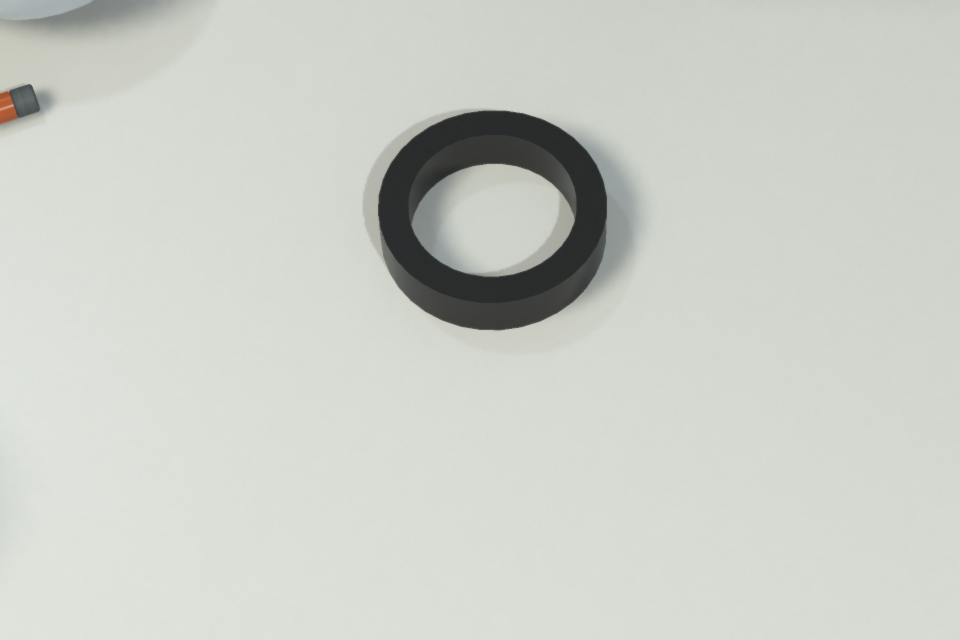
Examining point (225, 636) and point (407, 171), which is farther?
point (407, 171)

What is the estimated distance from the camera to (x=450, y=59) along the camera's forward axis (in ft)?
4.222

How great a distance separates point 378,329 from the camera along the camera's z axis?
1.212m

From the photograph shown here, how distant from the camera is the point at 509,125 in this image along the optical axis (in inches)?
48.73

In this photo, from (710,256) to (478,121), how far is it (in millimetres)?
123

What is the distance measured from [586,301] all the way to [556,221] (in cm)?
4.5

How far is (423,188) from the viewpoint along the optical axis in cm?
124.2

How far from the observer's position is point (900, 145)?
1256 millimetres

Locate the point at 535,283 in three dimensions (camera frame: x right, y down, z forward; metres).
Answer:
(0.025, -0.016, 1.195)

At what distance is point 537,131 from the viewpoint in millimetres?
1236

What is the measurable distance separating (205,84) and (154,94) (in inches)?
0.97

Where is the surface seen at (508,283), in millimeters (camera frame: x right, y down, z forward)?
(13, -16, 1195)

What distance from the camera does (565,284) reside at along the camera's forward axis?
1199 mm

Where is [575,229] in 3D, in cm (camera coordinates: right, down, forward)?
(4.3, -4.1, 120.8)

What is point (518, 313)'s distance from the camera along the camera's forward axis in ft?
3.938

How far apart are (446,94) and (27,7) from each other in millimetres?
199

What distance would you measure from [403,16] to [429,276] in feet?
0.538

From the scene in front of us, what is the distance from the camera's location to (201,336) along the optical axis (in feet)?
3.979

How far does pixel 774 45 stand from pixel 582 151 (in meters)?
0.122

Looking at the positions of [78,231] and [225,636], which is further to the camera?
[78,231]
